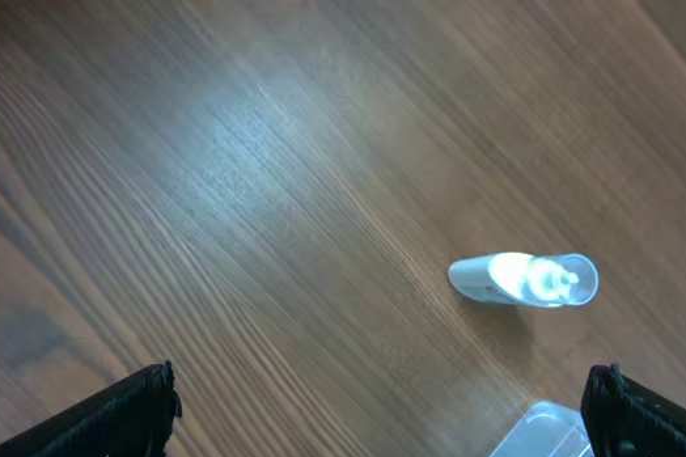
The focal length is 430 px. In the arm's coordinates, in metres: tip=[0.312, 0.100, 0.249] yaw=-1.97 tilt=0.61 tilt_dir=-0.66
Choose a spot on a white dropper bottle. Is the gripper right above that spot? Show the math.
White dropper bottle: pixel (507, 276)
Where the gripper would land: (323, 317)
Gap right in the image ≈ 0.115 m
Gap up in the image ≈ 0.032 m
Image right, in the arm's axes = (cos(yaw), sin(yaw)) = (cos(-1.97), sin(-1.97)) = (-0.389, -0.921)
Image up, in the arm's axes = (-sin(yaw), cos(yaw)) = (0.921, -0.389)
Move = gap right × image right + gap up × image up = 0.115 × (-0.389, -0.921) + 0.032 × (0.921, -0.389) = (-0.015, -0.118) m
Target = tip + move = (0.312, 0.100) + (-0.015, -0.118) = (0.297, -0.018) m
Distance to move = √((-0.015)² + (-0.118)²) = 0.119 m
Lined up (within 0.02 m)? 0.119 ≥ 0.02, so no
